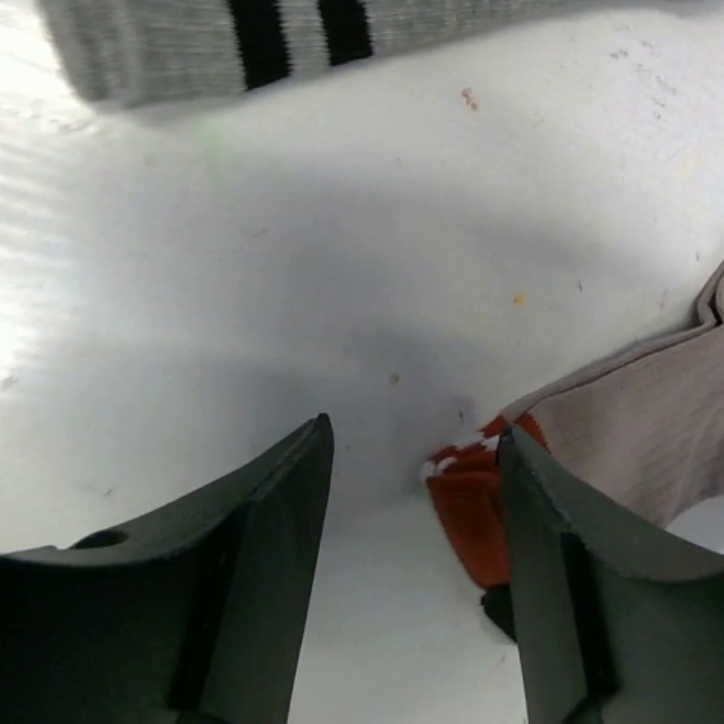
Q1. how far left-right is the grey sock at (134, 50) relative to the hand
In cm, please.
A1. 4.7 cm to the left

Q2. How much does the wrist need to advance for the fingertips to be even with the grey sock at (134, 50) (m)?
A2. approx. 0.024 m

